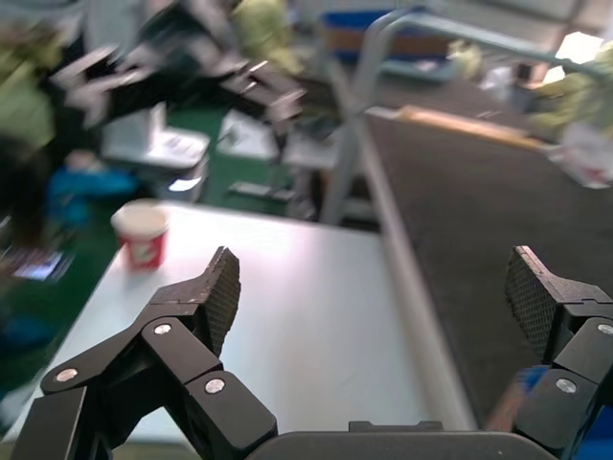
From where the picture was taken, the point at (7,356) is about 177.9 cm away.
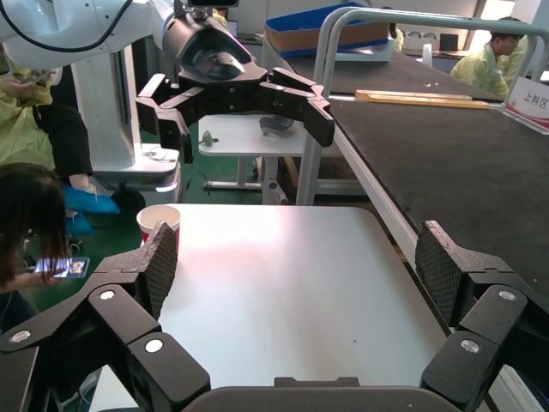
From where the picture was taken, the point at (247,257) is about 88.3 cm away.
